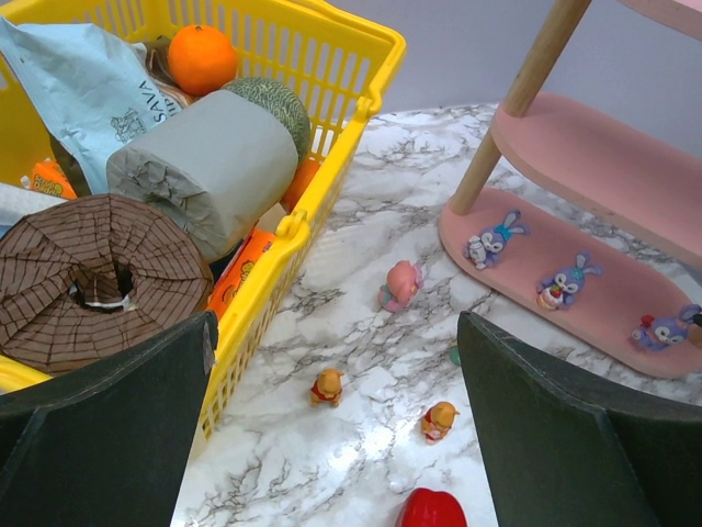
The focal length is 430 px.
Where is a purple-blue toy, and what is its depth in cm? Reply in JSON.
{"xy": [656, 334], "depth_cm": 51.6}
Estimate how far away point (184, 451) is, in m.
0.124
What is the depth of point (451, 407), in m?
0.431
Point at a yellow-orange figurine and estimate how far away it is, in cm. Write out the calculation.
Pixel: (325, 390)
Edge pixels: (325, 400), (327, 369)
Size in the image = √((327 − 325)² + (400 − 369)²) = 31 px
Real size ≈ 3.2 cm
Depth = focal length × real size / size in the image = 430 × 3.2 / 31 = 44.4 cm
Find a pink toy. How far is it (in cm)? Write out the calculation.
Pixel: (406, 280)
Edge pixels: (382, 307), (416, 265)
Size in the image = √((416 − 382)² + (307 − 265)²) = 54 px
Real size ≈ 6.6 cm
Depth = focal length × real size / size in the image = 430 × 6.6 / 54 = 52.6 cm
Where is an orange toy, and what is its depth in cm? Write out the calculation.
Pixel: (201, 52)
Edge pixels: (174, 76), (228, 40)
Size in the image = √((228 − 174)² + (76 − 40)²) = 65 px
Real size ≈ 7.3 cm
Depth = focal length × real size / size in the image = 430 × 7.3 / 65 = 48.3 cm
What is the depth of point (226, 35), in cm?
49.6
